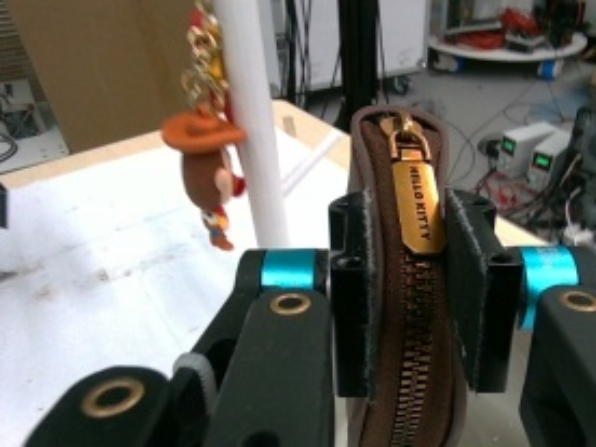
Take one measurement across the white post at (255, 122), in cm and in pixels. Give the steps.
Physical size ≈ 1.7 cm
Opposite edges: (239, 125), (274, 120)
Size in pixels = √((274 − 239)² + (125 − 120)²) = 35 px
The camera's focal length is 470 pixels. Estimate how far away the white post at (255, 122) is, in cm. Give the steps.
Distance = focal length × physical size / size in pixels = 470 × 1.7 / 35 = 22.8 cm
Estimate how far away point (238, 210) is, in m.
0.405
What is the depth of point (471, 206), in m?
0.106
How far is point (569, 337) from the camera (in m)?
0.066
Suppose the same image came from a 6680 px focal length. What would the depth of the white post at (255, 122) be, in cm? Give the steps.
Distance = focal length × physical size / size in pixels = 6680 × 1.7 / 35 = 324.5 cm
